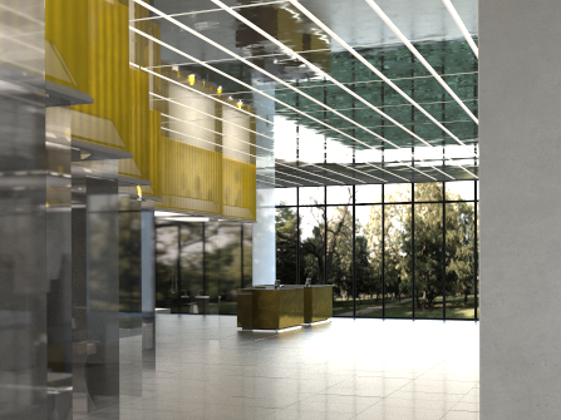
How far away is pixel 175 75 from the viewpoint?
20274mm

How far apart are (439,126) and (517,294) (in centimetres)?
2009

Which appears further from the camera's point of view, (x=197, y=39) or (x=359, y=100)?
(x=359, y=100)

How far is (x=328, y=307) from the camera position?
4744 centimetres

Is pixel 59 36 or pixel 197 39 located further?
pixel 197 39

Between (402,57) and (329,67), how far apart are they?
4.22 ft

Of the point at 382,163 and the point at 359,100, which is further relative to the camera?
the point at 382,163

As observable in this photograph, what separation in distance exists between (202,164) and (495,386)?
23288mm

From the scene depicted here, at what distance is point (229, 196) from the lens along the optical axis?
36395mm

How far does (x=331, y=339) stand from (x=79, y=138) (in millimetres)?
23782

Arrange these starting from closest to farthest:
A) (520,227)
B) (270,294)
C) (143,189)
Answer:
(520,227) < (143,189) < (270,294)

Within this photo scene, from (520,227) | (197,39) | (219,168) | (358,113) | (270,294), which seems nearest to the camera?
(520,227)

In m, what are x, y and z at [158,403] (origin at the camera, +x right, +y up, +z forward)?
(-2.05, -3.34, 18.67)

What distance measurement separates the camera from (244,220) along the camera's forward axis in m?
37.9

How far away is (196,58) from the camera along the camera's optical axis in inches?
735

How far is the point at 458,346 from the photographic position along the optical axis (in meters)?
33.7

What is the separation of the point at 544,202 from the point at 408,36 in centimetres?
827

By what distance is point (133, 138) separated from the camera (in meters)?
19.0

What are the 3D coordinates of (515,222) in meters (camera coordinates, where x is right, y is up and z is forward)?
(1.89, -0.13, 10.11)

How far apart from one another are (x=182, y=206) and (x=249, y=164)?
26.2 ft

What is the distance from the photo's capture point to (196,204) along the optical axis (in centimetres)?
3222

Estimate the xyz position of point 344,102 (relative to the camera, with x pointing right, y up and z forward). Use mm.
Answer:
(1256, 2303, 24673)

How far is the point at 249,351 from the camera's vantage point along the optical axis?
30.3 meters
